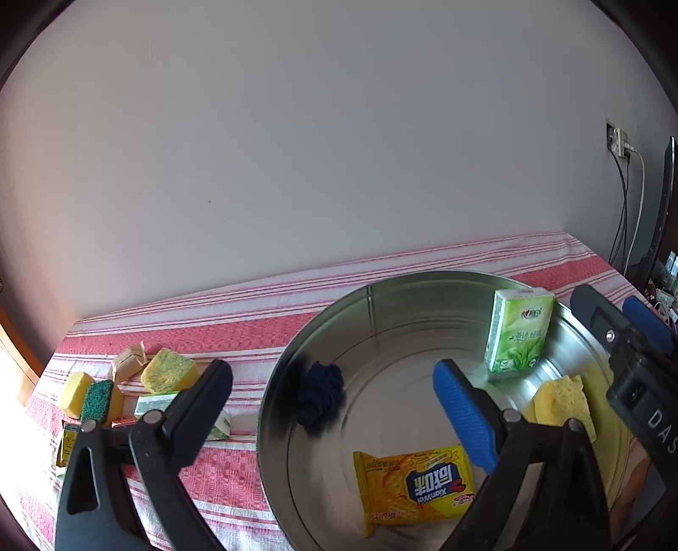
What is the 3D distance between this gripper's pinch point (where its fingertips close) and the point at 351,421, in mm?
86

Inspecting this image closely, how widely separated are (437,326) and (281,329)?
16.6cm

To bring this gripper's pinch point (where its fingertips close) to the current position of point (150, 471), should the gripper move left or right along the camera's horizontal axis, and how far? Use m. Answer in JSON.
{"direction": "left", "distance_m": 0.045}

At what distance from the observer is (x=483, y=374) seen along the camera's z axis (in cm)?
19.0

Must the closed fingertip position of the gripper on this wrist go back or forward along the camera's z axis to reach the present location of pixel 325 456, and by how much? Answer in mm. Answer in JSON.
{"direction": "forward", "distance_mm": 29}

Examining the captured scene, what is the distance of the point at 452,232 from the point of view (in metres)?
0.376

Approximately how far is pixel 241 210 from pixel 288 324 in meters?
0.170

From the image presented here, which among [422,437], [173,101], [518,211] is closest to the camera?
[422,437]

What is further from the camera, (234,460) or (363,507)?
(234,460)

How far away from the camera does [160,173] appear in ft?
0.927

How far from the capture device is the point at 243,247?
363 mm

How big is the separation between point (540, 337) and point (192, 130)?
0.437 meters

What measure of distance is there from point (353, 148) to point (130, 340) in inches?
16.60

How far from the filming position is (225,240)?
353mm

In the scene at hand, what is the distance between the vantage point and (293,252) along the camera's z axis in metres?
0.376

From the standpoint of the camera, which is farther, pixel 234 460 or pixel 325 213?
pixel 325 213

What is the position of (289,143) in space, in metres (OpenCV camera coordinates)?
(-0.052, -0.182, 0.285)

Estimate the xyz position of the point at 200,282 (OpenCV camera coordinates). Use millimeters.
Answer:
(-214, -12, 390)

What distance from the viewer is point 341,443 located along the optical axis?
168 millimetres

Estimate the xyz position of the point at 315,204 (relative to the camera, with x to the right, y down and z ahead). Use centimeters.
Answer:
(-2.1, -11.5, 33.6)

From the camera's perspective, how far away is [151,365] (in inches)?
8.81

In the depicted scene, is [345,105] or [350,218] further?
[350,218]

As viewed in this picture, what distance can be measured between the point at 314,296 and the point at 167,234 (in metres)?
0.248

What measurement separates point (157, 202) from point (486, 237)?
0.529 m

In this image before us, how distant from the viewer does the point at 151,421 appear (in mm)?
61

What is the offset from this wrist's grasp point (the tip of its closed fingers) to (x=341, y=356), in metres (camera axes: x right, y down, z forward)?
(0.008, 0.019, 0.074)

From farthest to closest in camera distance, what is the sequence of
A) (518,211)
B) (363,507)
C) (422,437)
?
(518,211), (422,437), (363,507)
